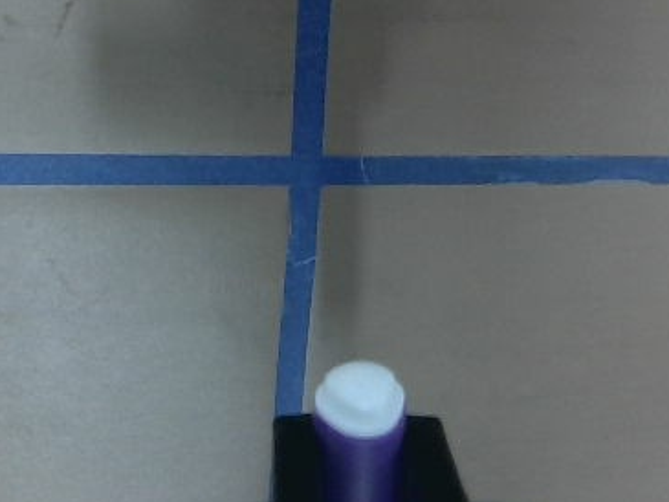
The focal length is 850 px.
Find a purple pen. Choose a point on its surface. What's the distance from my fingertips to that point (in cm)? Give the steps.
Where the fingertips would meet: pixel (356, 469), depth ~ 16.0 cm
Purple pen: pixel (361, 394), depth ~ 14.4 cm
Forward = object depth - fingertip depth = 14.4 - 16.0 = -1.6 cm
Right of the fingertips ~ 0.0 cm
Down from the fingertips ~ -1.9 cm
Total distance = sqrt(forward**2 + right**2 + down**2) = sqrt((-1.6)**2 + 0.0**2 + (-1.9)**2) = 2.5 cm
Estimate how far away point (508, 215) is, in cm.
28.8
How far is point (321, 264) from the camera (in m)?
0.283
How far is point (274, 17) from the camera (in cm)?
25.3
